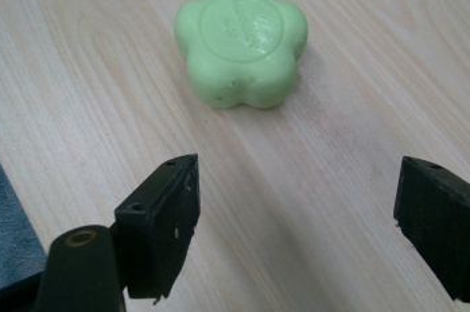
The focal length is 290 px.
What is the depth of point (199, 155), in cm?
15.4
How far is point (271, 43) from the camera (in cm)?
13.3
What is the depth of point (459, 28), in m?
0.19
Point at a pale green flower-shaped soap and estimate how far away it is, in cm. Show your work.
Position in the image: (240, 28)
Edges: (179, 48), (303, 48)
Apparent size = 303 − 179 = 124 px
Physical size ≈ 6.0 cm
Distance from the camera = focal length × physical size ÷ apparent size = 290 × 6.0 ÷ 124 = 14.0 cm
